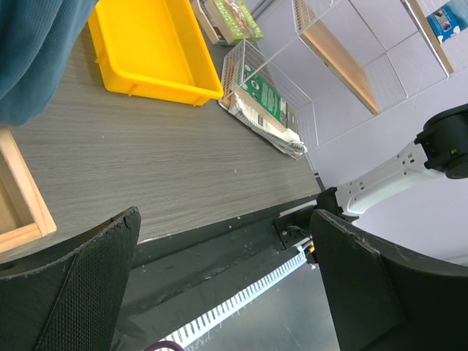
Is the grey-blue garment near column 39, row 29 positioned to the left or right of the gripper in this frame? left
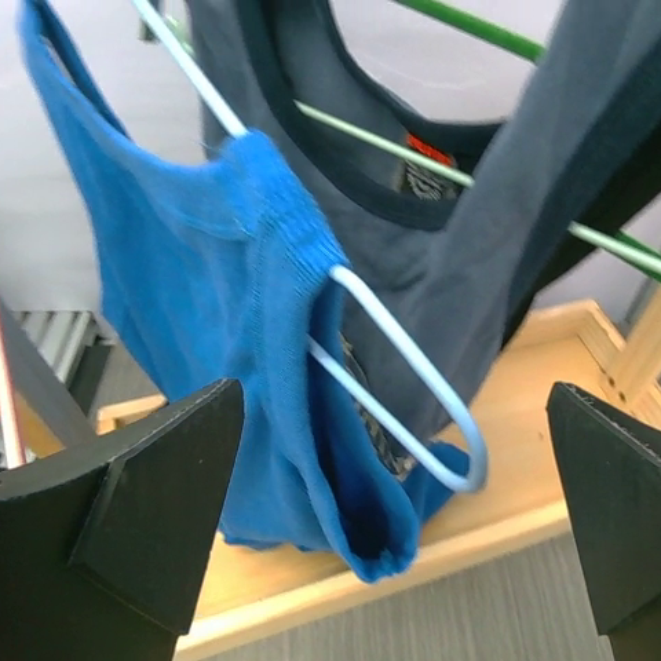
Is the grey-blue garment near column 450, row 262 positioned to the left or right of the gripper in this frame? right
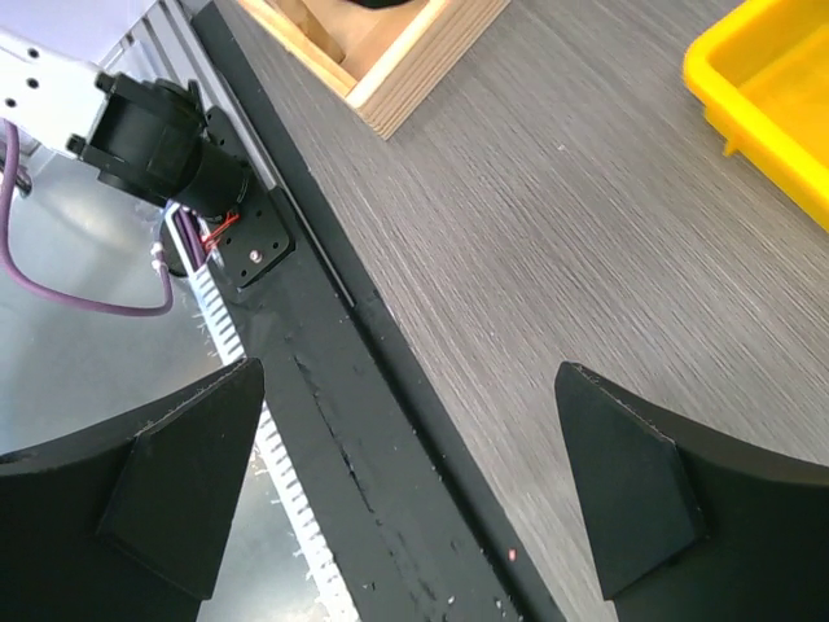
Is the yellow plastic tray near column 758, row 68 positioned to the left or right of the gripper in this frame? right
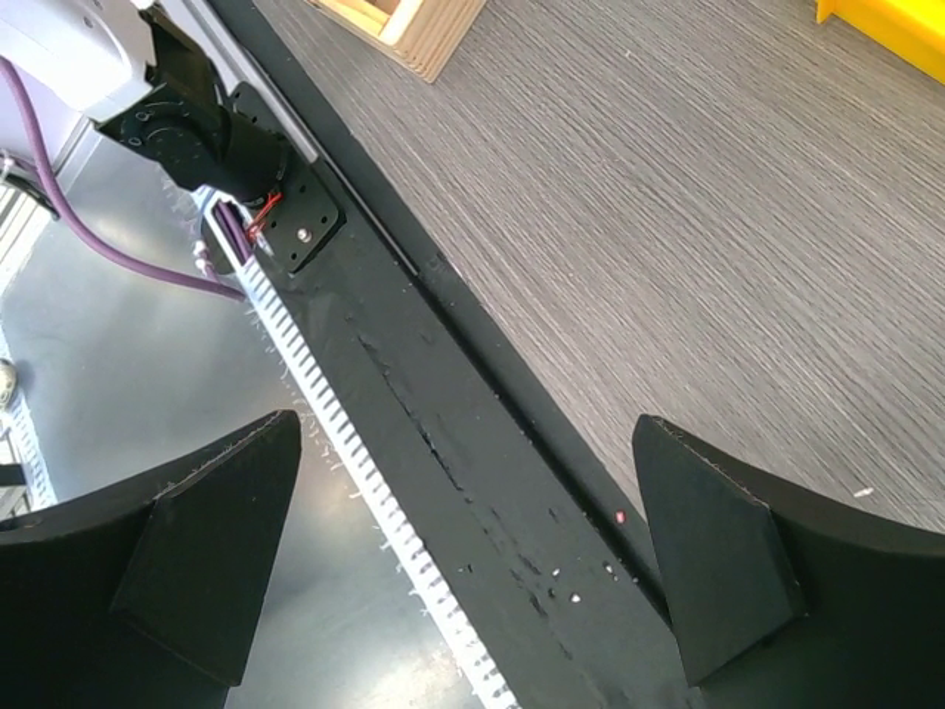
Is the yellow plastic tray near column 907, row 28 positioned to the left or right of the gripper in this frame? right
